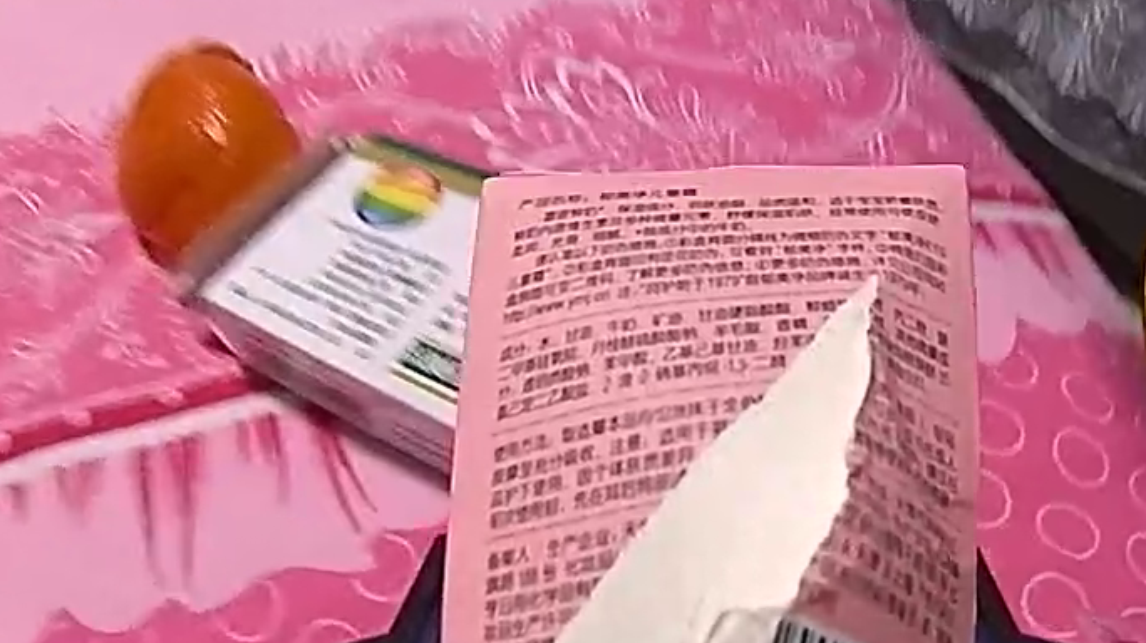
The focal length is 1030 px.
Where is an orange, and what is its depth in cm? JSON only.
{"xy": [201, 138], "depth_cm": 23.8}
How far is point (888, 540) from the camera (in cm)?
9.4
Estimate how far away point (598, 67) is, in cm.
30.7
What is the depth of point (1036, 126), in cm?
103.1
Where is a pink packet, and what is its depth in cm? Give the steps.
Position in the image: (620, 441)
Edge pixels: (448, 569), (974, 569)
Size in the image = 974 − 448 = 526 px
Physical size ≈ 5.2 cm
Depth = focal length × physical size ÷ size in the image = 1030 × 5.2 ÷ 526 = 10.2 cm
